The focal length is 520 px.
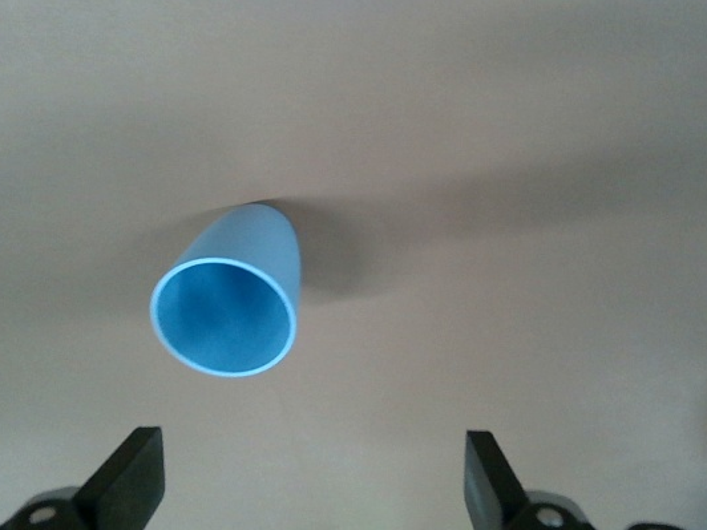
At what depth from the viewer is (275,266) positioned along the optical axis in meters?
0.287

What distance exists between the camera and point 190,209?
0.362 meters

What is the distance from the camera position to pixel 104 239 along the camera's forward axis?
37.8cm

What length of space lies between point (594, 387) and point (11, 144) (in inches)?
18.81

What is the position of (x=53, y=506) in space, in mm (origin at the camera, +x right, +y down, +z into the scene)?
(-64, 51, 109)

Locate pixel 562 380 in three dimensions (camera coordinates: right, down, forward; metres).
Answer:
(0.173, 0.096, 0.427)

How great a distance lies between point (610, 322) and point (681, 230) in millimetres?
85

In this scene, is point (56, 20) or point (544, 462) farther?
point (544, 462)

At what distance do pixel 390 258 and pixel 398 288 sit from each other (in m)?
0.027

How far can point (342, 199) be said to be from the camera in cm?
35.4

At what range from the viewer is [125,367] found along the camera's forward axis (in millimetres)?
441

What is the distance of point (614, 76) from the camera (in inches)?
12.01

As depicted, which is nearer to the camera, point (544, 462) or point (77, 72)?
point (77, 72)

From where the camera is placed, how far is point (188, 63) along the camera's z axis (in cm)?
31.2

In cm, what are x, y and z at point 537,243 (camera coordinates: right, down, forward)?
(13.0, -1.5, 36.4)

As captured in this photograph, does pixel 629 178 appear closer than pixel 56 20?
No

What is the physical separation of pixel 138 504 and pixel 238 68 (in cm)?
25.6

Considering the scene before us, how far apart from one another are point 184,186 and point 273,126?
0.078 metres

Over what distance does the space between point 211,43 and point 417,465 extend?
0.398 m

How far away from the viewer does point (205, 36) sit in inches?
11.97

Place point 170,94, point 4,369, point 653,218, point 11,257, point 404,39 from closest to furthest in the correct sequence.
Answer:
point 404,39 → point 170,94 → point 653,218 → point 11,257 → point 4,369

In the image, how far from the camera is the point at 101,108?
328 mm

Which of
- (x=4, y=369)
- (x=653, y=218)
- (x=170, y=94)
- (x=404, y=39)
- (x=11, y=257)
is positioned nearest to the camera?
(x=404, y=39)
